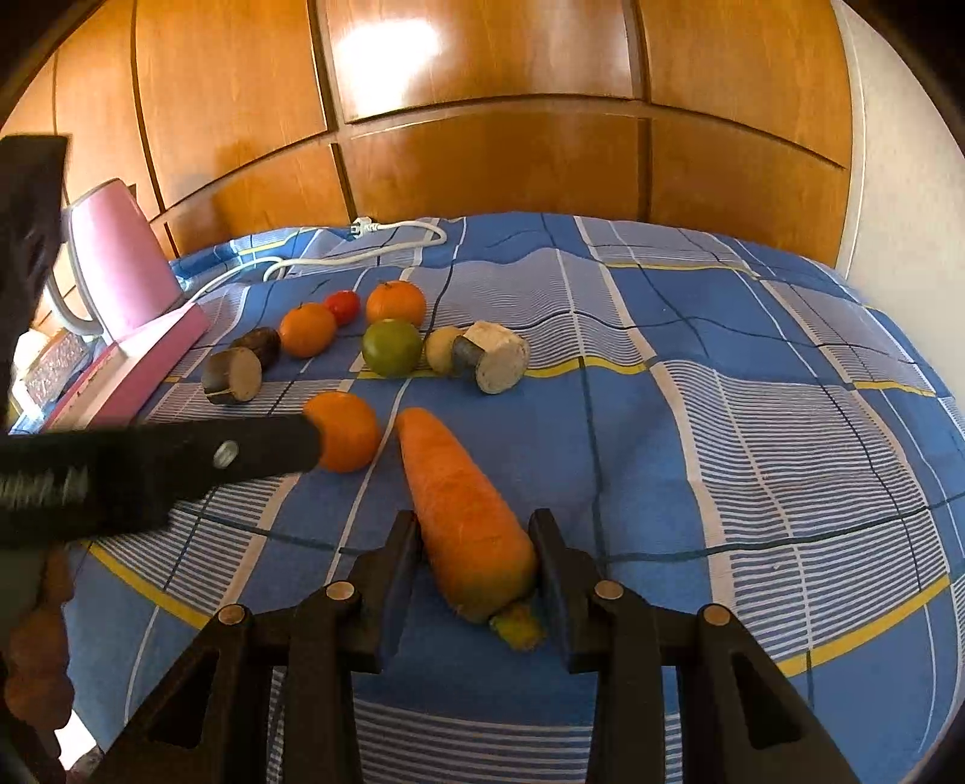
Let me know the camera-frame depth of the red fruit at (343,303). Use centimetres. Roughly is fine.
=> 25 centimetres.
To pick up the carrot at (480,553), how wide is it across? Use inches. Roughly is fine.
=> 1 inch.
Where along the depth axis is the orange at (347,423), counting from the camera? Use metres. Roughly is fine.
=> 0.14 metres.
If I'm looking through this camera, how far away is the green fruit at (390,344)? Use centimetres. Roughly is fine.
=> 19 centimetres.
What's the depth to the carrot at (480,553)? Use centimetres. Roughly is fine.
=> 9 centimetres.
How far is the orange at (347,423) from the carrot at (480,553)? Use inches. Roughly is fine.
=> 3 inches.
